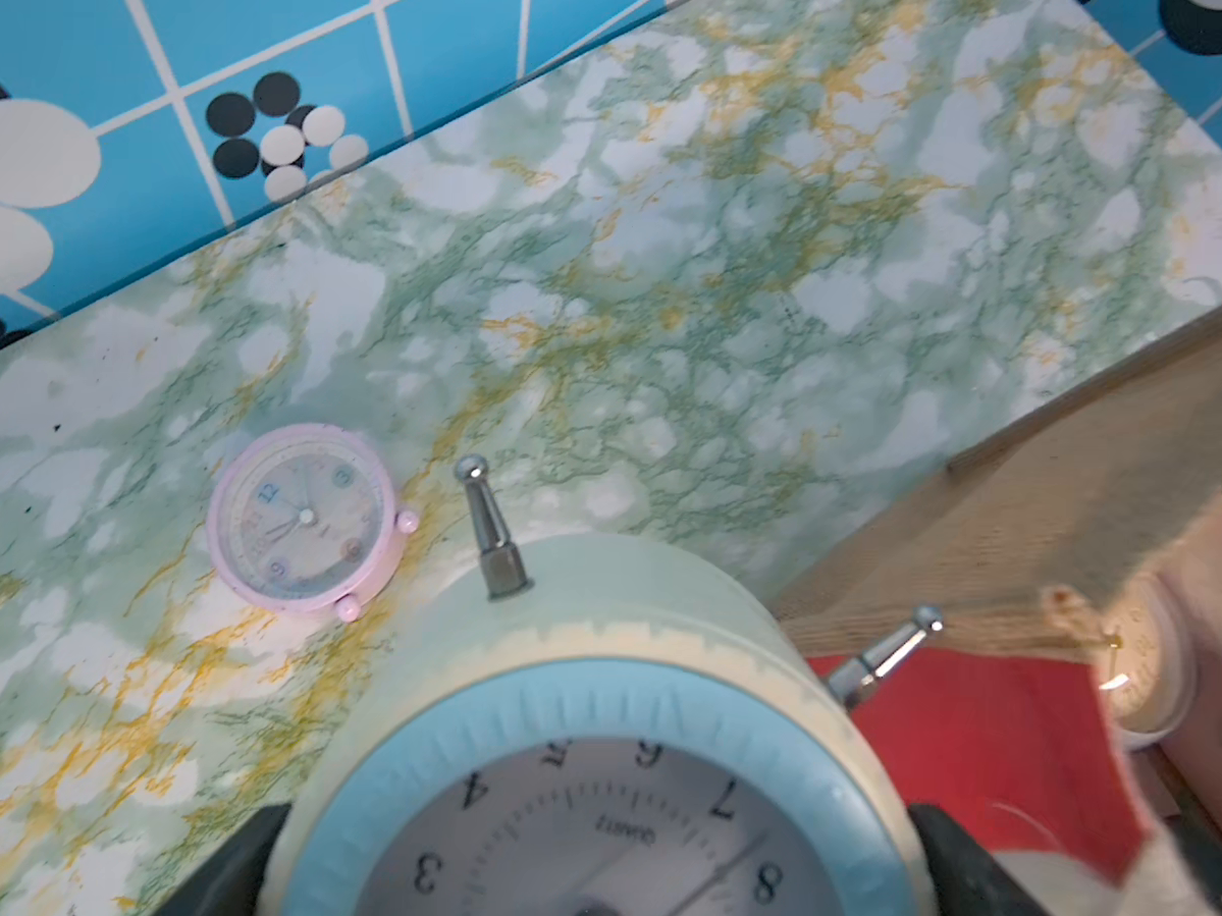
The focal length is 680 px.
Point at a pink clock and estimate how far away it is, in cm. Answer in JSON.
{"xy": [311, 525], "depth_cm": 32.4}
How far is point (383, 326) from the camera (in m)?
0.382
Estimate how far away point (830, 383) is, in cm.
40.0
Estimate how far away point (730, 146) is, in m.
0.441
